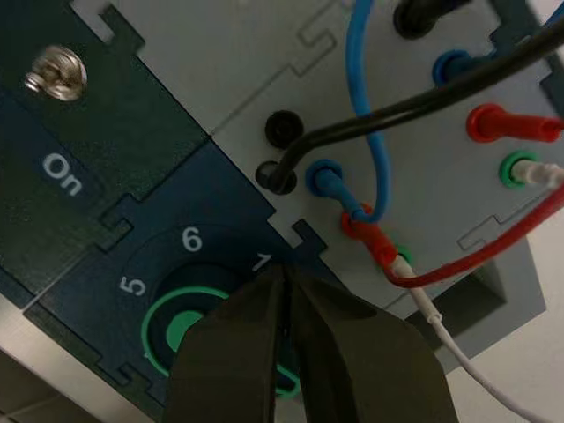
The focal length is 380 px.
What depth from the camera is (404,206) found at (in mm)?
146

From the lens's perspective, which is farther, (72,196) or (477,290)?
(477,290)

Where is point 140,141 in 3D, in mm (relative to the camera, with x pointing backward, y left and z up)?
(-134, 51, 26)

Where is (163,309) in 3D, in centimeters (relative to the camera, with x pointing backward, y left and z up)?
(-13.3, 4.3, -3.5)

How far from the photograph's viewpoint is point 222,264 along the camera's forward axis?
0.491 ft

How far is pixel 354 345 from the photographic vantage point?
0.252 ft

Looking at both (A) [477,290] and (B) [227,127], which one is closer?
(B) [227,127]

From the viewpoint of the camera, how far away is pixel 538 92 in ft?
0.446

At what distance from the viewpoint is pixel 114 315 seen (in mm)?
154

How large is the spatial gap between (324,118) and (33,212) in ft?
0.381

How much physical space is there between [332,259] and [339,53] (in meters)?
0.077

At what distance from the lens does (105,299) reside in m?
0.151

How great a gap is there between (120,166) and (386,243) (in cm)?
9.8

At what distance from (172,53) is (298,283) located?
0.288 ft

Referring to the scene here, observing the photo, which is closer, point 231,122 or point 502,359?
point 231,122

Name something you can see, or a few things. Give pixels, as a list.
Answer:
- knob [177, 330]

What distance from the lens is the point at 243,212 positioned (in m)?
0.144

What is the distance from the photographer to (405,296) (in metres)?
0.158
